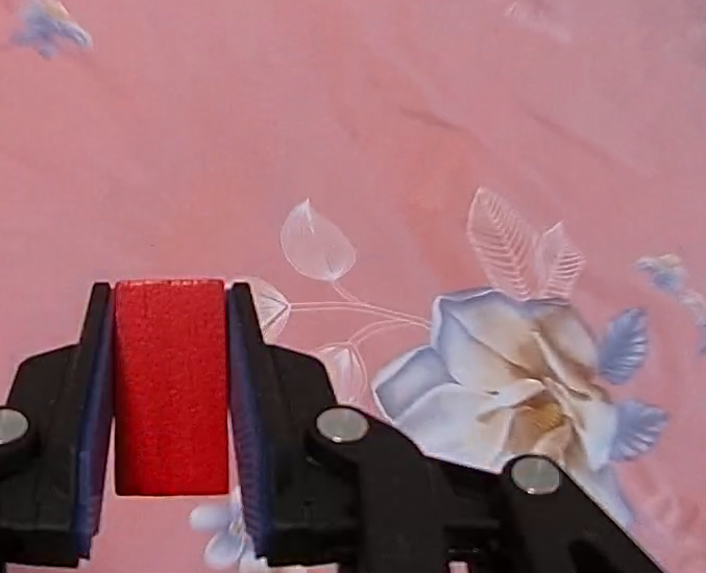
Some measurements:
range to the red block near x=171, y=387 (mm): 111
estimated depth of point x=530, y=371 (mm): 427
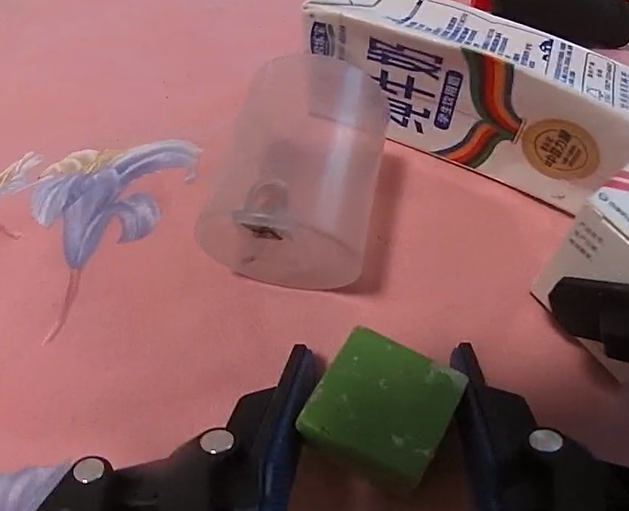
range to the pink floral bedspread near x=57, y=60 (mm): 235
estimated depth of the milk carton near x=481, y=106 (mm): 124
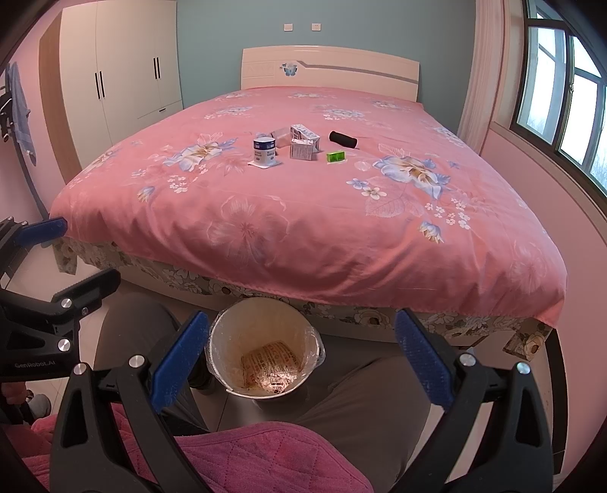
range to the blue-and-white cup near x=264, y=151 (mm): 491
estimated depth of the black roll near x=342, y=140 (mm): 641
